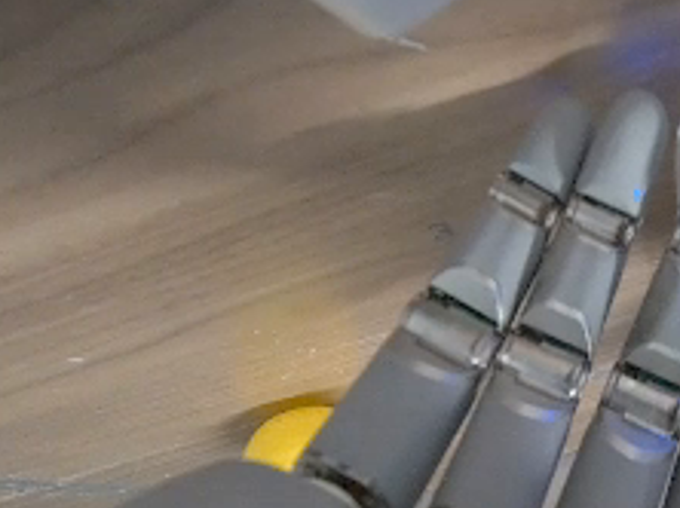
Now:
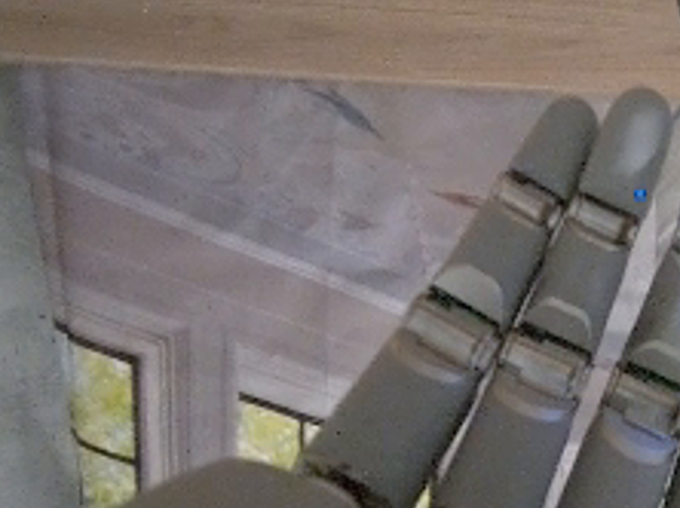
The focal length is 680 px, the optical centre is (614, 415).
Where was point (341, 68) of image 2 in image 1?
hidden
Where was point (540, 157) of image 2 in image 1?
moved
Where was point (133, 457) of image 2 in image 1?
out of view
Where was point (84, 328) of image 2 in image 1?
out of view
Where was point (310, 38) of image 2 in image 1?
hidden
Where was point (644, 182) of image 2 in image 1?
moved
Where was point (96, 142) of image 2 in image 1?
out of view
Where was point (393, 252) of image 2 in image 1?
out of view
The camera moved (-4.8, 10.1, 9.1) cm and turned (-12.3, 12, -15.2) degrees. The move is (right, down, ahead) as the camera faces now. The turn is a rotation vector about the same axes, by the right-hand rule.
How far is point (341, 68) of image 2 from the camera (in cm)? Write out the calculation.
Match in image 1: hidden, so can't triangulate
Depth by eye ~ 49.6 cm
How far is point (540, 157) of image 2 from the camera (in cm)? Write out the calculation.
Match in image 1: it moved, so can't triangulate
Depth by eye ~ 12.2 cm
